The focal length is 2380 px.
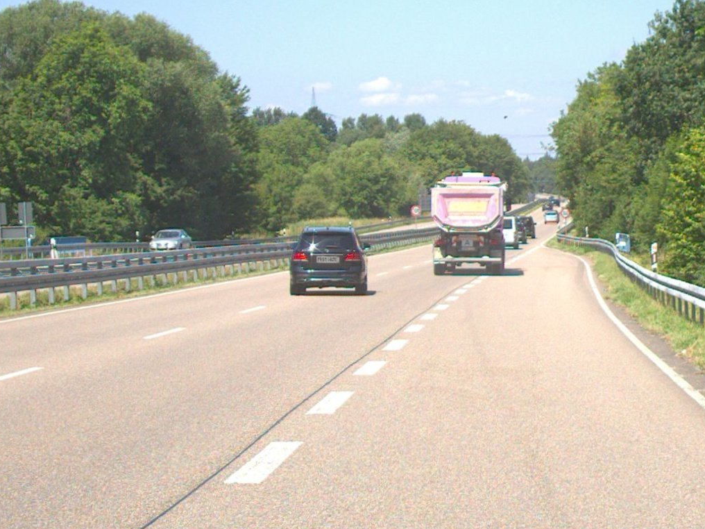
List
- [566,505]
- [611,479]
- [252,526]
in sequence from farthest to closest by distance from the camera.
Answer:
[611,479] > [566,505] > [252,526]

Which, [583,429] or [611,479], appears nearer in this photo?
[611,479]

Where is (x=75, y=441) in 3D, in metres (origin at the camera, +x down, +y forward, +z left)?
(1.35, 18.41, 2.12)

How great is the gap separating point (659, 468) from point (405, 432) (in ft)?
11.1

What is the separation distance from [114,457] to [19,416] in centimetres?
413

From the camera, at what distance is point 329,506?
13.9 m

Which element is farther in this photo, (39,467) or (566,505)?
(39,467)

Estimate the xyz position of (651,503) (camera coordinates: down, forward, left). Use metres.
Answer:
(1.41, 14.03, -1.77)

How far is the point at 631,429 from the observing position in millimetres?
19444

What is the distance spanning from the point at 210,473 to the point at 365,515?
8.55ft

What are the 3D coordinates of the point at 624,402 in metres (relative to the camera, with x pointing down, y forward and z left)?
(1.30, 22.48, -2.58)

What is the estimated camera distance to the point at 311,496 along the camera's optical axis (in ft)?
47.2

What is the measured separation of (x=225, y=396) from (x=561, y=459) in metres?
6.88

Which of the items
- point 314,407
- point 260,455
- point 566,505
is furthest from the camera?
point 314,407

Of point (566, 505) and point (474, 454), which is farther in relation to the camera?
point (474, 454)

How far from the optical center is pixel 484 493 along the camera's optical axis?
1464 cm

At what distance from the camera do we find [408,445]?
58.9ft

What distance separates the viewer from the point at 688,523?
1312cm

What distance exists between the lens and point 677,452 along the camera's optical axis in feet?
57.2

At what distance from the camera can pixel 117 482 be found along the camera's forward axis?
50.2 feet

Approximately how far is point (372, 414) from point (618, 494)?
6.85 metres

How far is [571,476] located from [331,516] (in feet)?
9.33

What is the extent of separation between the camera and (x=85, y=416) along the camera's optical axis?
2112cm
